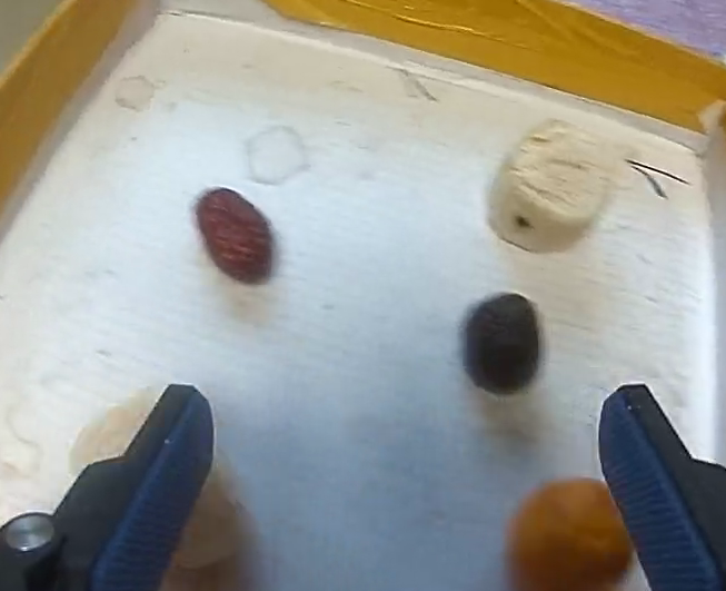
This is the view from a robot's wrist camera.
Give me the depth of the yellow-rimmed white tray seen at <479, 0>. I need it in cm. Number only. 21.4
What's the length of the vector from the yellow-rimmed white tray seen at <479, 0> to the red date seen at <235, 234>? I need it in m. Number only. 0.115
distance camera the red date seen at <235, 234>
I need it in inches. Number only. 7.2
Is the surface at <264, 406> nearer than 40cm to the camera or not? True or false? true
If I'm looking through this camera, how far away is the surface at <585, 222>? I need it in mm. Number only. 186
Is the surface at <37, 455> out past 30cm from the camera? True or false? false
